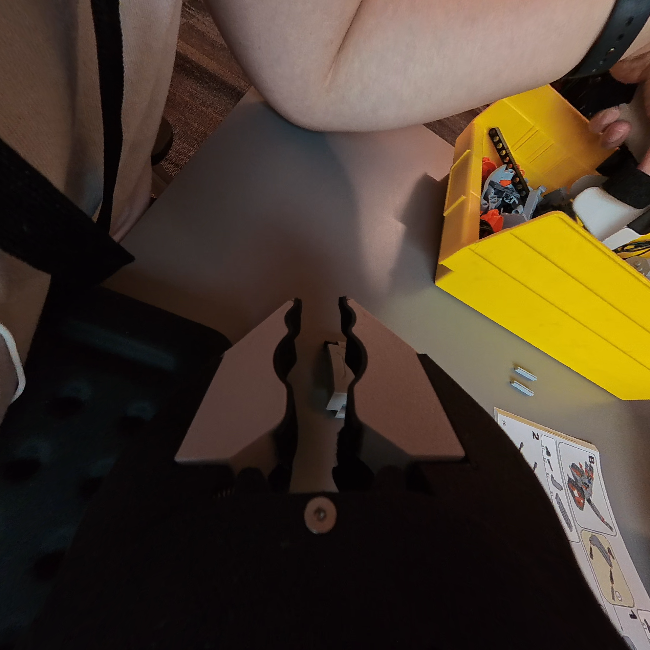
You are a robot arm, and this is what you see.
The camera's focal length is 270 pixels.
From where the picture was taken, the bare forearm at (404, 60) is about 7 inches away.
The camera sees the printed instruction sheet at (580, 492) at a depth of 9 inches.
In camera coordinates, the point at (189, 125) has a depth of 44 inches.
Seen from the camera, the smooth grey tabletop at (246, 228) lies at a depth of 7 inches.
The direct distance between the point at (14, 320) and the smooth grey tabletop at (246, 228) works out to 5 inches.
From the viewpoint of this photo, the point at (14, 320) is 3 inches away.
